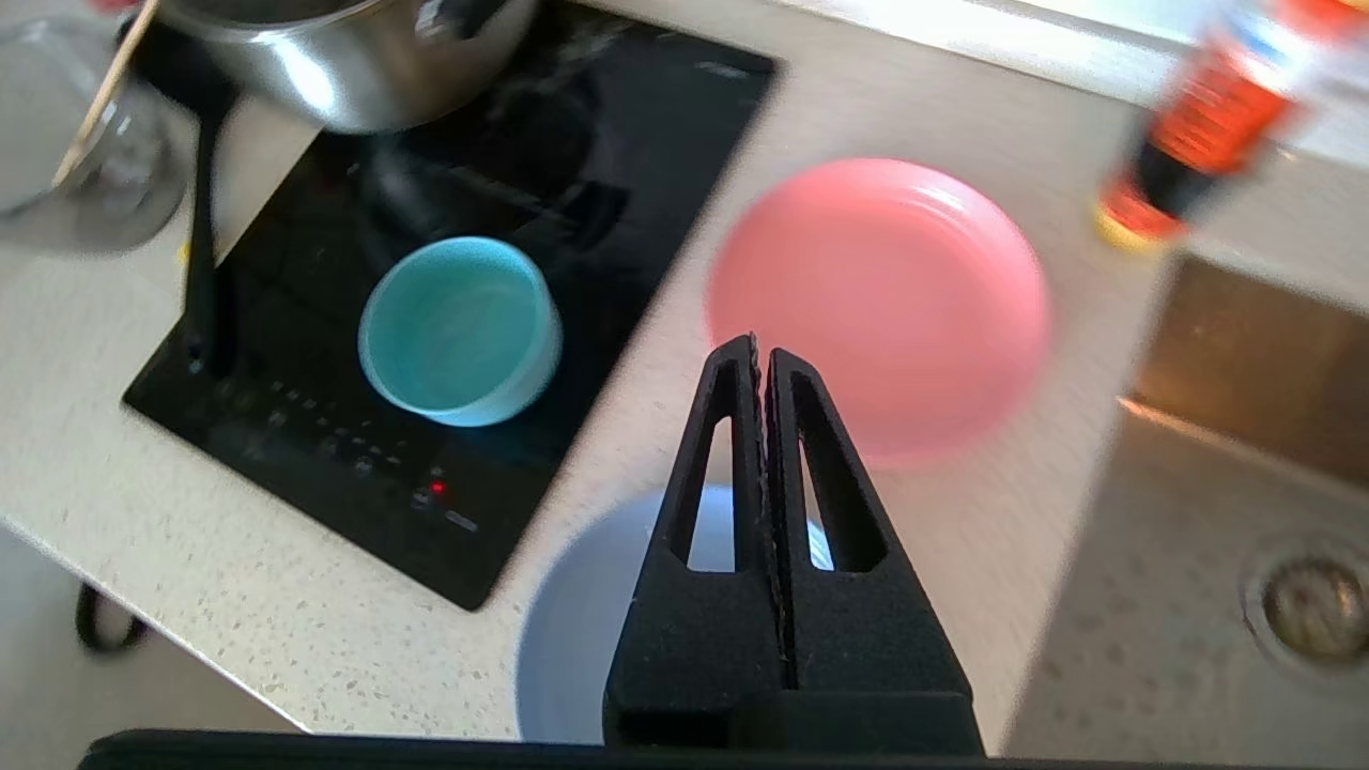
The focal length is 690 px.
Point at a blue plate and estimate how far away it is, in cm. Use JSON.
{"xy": [578, 632], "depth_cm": 39.6}
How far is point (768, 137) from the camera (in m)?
0.49
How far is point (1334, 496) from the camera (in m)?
0.56
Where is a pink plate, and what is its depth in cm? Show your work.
Location: (877, 299)
Edges: (757, 201), (1022, 402)
Size in pixels = √((1022 − 757)² + (402 − 201)²) = 333 px
True size ≈ 21.0 cm
Depth = focal length × true size ÷ size in pixels = 690 × 21.0 ÷ 333 = 43.5 cm
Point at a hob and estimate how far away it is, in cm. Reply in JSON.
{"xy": [322, 449], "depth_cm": 46.3}
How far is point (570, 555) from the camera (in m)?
0.40
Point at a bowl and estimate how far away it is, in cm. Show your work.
Location: (461, 333)
Edges: (371, 292), (556, 366)
Size in pixels = √((556 − 371)² + (366 − 292)²) = 199 px
True size ≈ 12.6 cm
Depth = focal length × true size ÷ size in pixels = 690 × 12.6 ÷ 199 = 43.7 cm
